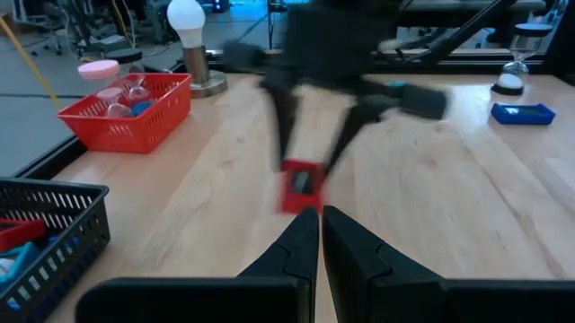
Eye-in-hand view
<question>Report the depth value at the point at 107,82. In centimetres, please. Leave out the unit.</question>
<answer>35.8</answer>
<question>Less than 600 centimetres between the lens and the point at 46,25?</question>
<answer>Yes</answer>
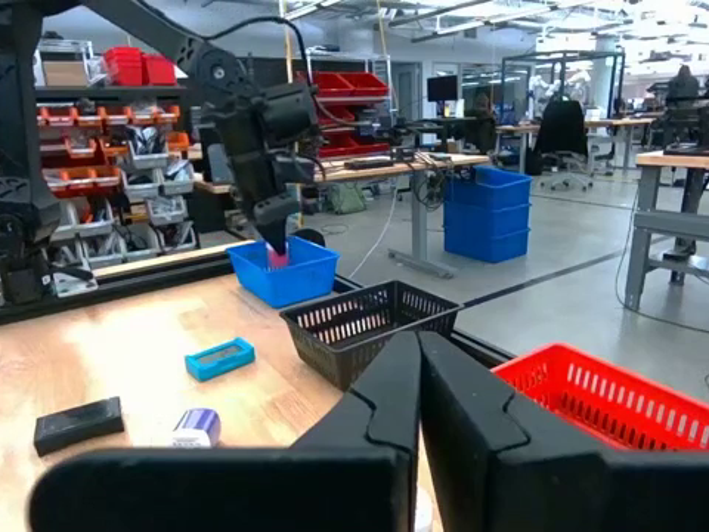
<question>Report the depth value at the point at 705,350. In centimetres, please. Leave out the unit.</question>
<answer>201.1</answer>
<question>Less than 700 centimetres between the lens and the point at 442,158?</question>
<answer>Yes</answer>
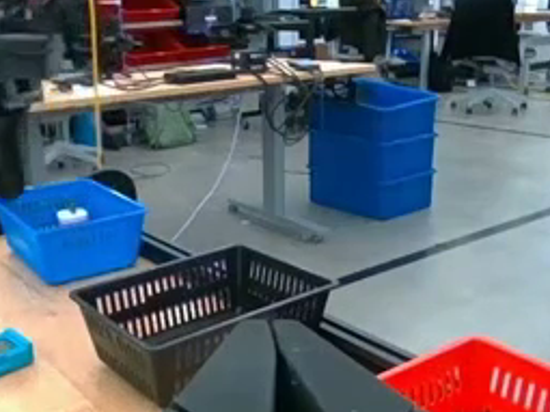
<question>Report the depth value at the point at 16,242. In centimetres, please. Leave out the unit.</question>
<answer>66.5</answer>
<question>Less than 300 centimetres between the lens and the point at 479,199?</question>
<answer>No</answer>
